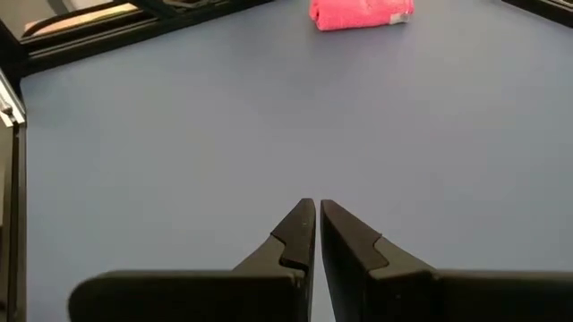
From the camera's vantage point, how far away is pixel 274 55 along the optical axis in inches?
17.92

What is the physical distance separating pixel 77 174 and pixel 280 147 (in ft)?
0.785

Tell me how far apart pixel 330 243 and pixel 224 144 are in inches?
11.14

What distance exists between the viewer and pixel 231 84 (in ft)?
1.369

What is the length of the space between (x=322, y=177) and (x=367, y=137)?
0.078m

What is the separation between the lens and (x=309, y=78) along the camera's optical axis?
41.6cm

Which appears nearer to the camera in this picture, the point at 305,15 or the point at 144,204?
the point at 144,204

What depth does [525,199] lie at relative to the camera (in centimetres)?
27.7

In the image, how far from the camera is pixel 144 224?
29.0 cm

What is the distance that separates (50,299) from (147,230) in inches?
3.57

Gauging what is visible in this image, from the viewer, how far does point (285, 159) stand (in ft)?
1.078

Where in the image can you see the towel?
(360, 13)

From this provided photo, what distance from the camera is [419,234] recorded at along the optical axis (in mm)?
268

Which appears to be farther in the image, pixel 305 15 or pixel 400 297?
pixel 305 15

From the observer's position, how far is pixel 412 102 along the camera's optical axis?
37.2cm

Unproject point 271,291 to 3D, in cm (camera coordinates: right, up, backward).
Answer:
(-0.2, -1.5, -3.4)

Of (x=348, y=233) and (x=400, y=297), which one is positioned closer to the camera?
(x=400, y=297)

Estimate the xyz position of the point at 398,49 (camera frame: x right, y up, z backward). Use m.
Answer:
(0.171, 0.175, -0.446)
